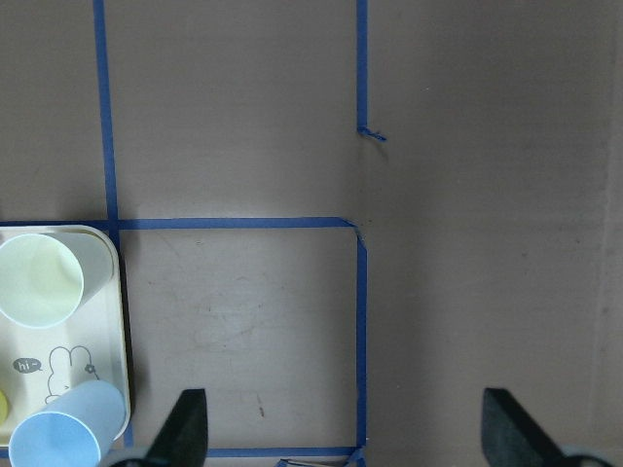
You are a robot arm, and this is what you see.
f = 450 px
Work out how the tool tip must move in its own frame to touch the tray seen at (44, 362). Left 28.6 cm, down 10.3 cm, forward 28.1 cm.
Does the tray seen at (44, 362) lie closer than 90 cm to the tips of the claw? Yep.
